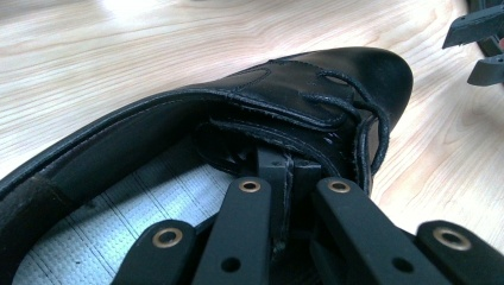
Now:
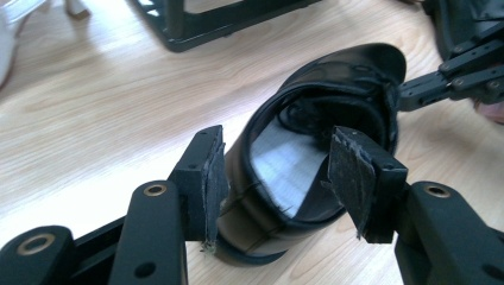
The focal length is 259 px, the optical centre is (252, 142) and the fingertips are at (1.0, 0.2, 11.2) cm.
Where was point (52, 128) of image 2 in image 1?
[36, 80]
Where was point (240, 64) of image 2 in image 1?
[267, 21]
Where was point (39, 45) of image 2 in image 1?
out of view
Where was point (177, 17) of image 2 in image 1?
out of view
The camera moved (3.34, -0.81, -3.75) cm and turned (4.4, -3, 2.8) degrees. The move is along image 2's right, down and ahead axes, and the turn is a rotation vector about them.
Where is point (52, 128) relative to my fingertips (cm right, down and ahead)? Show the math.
Same point in image 1: (36, 80)
Lens distortion: small
With the camera's turn undone = (36, 80) rotated by (-4.4, 3, -2.8) degrees = (59, 112)
Shift in y = 112 - 128 = -16 px
Pixels from centre = 112 - 142 = -30 px
Depth = (focal length · move down - pixels from centre · move ahead) / shift = (259 · (-0.81) - (-30) · (-3.75)) / (-16) = (-209.79 - 112.5) / (-16) = -322.29 / (-16) = 20.1 cm
Right of the camera ≈ -15.7 cm
Down from the camera ≈ -1.1 cm
From the fingertips = (right, down, depth) - fingertips = (-15.7, -1.1, 20.1) - (1.0, 0.2, 11.2) = (-16.7, -1.3, 8.9) cm
Between the fingers? no
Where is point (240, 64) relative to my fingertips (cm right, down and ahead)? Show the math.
Same point in image 1: (267, 21)
Lens distortion: small
With the camera's turn undone = (267, 21) rotated by (-4.4, 3, -2.8) degrees = (275, 43)
Shift in x = 275 - 240 = 35 px
Pixels from centre = 275 - 252 = 23 px
Depth = (focal length · move right - pixels from centre · move ahead) / shift = (259 · 3.34 - 23 · (-3.75)) / 35 = (865.06 - (-86.25)) / 35 = 951.31 / 35 = 27.2 cm
Right of the camera = (x - centre x) · depth / focal length = (240 - 252) · 27.2 / 259 = -1.3 cm
Down from the camera = (y - centre y) · depth / focal length = (64 - 142) · 27.2 / 259 = -8.2 cm
From the fingertips = (right, down, depth) - fingertips = (-1.3, -8.2, 27.2) - (1.0, 0.2, 11.2) = (-2.3, -8.4, 16.0) cm
Between the fingers? no
